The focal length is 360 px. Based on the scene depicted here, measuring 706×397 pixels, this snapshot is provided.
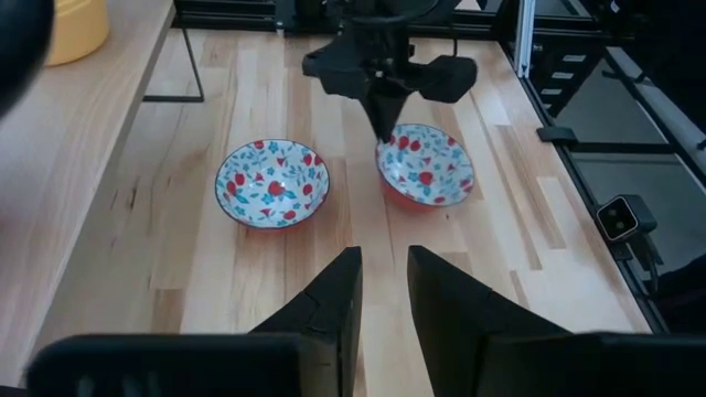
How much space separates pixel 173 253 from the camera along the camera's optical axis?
0.38 meters

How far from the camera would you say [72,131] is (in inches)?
10.89

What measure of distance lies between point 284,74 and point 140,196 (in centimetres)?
28.5

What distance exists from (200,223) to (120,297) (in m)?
0.10

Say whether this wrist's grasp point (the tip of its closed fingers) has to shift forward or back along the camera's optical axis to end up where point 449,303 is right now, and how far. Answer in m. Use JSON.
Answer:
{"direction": "back", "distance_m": 0.037}

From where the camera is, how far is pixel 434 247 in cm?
41.9

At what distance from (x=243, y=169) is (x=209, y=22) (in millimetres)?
362

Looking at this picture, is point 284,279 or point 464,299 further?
point 284,279

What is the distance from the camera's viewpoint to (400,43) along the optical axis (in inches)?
13.13

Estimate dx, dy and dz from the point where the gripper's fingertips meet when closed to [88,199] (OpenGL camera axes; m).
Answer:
(-0.195, 0.021, -0.136)

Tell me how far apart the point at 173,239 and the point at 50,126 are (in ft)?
0.52

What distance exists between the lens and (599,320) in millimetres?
387

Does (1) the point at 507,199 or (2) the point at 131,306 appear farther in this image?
(1) the point at 507,199

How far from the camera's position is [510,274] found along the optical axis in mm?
409

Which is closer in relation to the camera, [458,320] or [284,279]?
[458,320]

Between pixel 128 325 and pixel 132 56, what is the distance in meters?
0.26

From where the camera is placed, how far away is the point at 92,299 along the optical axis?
34.8 cm

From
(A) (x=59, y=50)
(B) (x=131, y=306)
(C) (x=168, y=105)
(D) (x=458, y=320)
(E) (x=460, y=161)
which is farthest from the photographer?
(C) (x=168, y=105)

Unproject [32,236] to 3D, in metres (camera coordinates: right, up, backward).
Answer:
(-0.206, -0.022, -0.226)

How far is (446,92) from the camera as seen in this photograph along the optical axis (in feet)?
1.06

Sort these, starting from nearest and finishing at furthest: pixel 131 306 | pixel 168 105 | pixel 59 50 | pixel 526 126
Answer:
pixel 59 50, pixel 131 306, pixel 168 105, pixel 526 126

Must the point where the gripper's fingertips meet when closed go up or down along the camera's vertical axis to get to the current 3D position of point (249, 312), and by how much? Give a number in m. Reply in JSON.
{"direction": "down", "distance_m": 0.092}

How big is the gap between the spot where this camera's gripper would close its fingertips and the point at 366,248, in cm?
30.2

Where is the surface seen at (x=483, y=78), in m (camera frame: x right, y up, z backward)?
(0.222, 0.213, -0.615)

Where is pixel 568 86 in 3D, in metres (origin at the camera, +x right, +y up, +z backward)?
(0.467, 0.253, -0.775)

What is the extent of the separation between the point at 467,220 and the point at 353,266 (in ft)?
1.26

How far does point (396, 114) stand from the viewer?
1.320 ft
